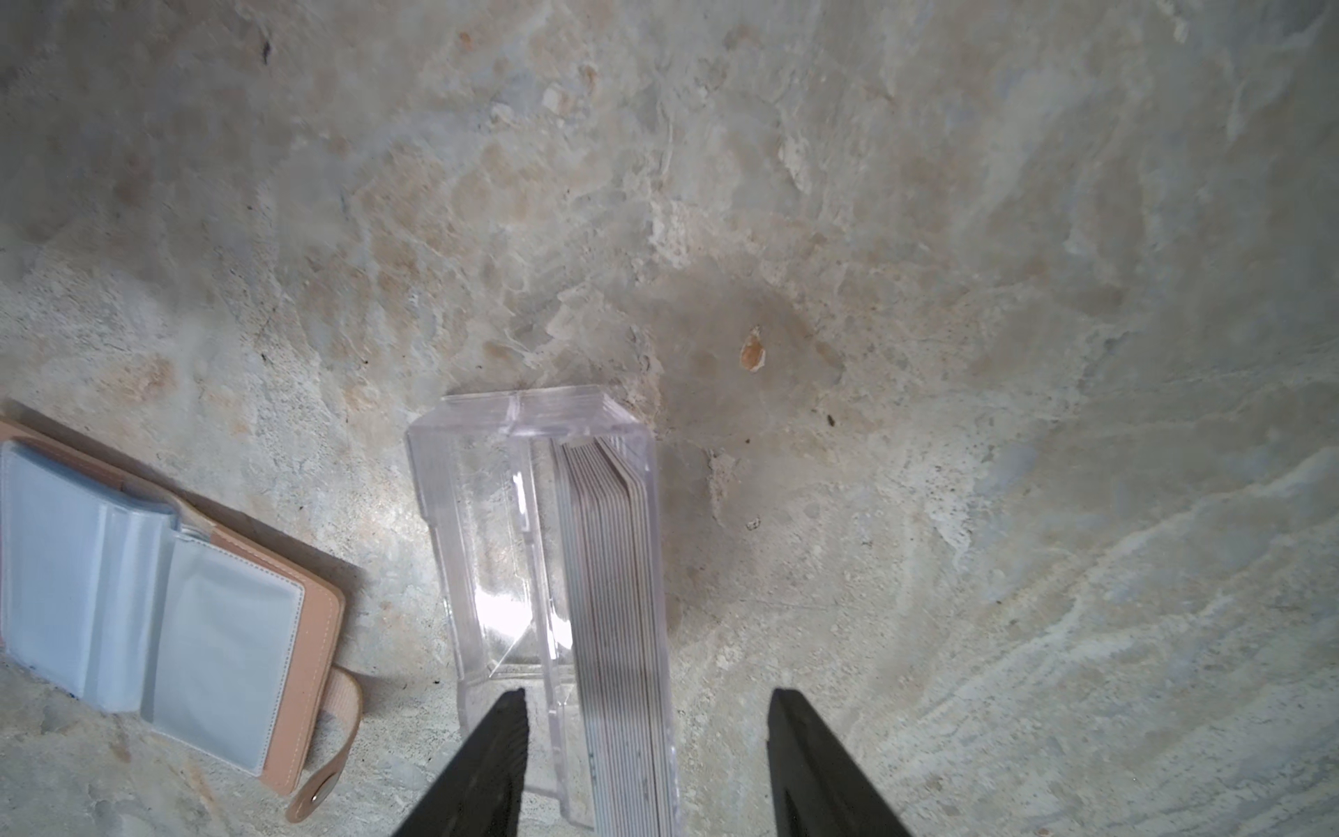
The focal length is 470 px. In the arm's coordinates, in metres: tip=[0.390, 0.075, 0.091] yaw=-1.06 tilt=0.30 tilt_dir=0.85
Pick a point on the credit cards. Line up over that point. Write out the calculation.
Credit cards: at (623, 579)
Where the gripper would land: (656, 678)
Error right in the image ≈ -0.007 m
Error up in the image ≈ 0.022 m
Image right, in the arm's axes = (cos(yaw), sin(yaw)) = (cos(-1.06), sin(-1.06)) = (0.489, -0.872)
Image up, in the arm's axes = (-sin(yaw), cos(yaw)) = (0.872, 0.489)
Move = error right × image right + error up × image up = -0.007 × (0.489, -0.872) + 0.022 × (0.872, 0.489) = (0.016, 0.017) m
New position = tip + move = (0.390, 0.075) + (0.016, 0.017) = (0.406, 0.092) m
Distance to move = √(0.016² + 0.017²) = 0.023 m
Lined up before moving (within 0.02 m)? 0.023 ≥ 0.02, so no
